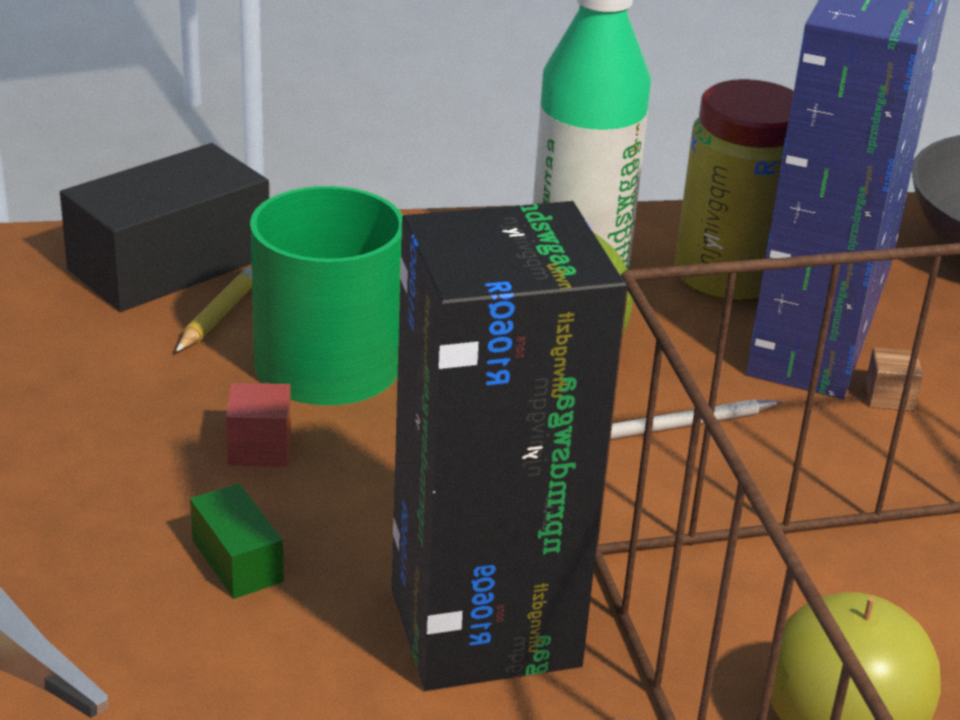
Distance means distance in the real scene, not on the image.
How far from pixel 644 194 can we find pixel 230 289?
1799 mm

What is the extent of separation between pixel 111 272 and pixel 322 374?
14.9 centimetres

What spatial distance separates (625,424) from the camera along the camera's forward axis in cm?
87.0

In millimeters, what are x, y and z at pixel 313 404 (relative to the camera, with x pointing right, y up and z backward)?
(-87, -23, -884)

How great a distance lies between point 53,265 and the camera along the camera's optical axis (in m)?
0.986

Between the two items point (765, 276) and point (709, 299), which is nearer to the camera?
point (765, 276)

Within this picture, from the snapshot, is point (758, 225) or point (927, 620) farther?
point (758, 225)

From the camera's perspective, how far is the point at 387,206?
88.7 cm

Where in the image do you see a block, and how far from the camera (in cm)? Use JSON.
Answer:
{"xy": [237, 540], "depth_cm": 75.3}

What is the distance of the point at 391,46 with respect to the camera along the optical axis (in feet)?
10.241

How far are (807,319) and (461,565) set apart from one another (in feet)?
0.976

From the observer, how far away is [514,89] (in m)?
2.994

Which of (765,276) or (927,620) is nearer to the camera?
(927,620)

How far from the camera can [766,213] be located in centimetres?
95.1

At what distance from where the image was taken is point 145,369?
90.3cm

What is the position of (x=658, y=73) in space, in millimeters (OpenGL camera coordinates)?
(324, 520, -3082)

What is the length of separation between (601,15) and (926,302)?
253 millimetres

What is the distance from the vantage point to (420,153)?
277.2cm
